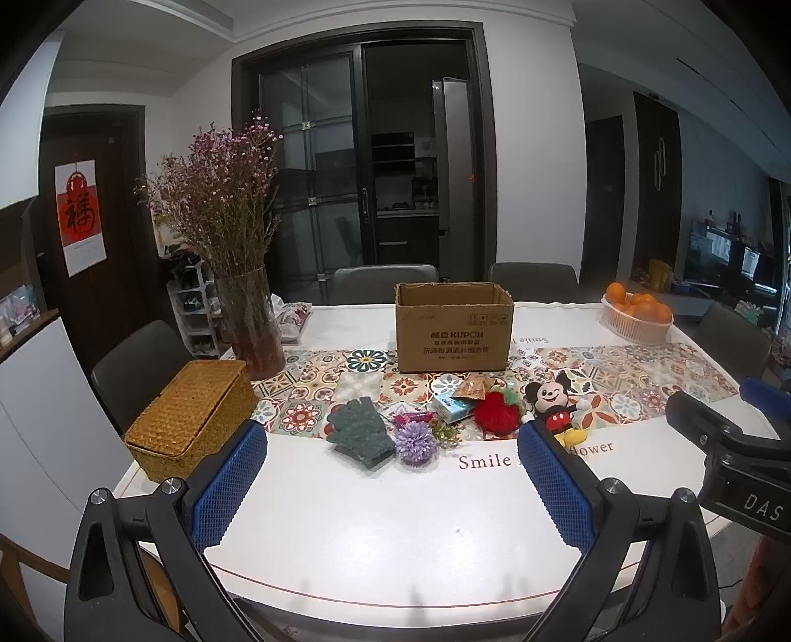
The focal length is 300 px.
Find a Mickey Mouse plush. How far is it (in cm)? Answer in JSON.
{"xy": [548, 400], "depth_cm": 46.2}
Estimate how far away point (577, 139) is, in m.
1.250
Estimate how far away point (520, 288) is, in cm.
97.7
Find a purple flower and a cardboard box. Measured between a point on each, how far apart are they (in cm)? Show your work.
Purple flower: at (416, 444), depth ≈ 40.6 cm
Cardboard box: at (449, 326), depth ≈ 57.4 cm
Difference across the image ≈ 18.6 cm
Depth difference = 57.4 − 40.6 = 16.8 cm
Total distance = √(difference across the image² + depth difference²) = √(18.6² + 16.8²) = 25.1 cm
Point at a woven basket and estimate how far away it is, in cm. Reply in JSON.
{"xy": [210, 397], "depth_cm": 43.6}
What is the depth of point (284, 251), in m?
1.886
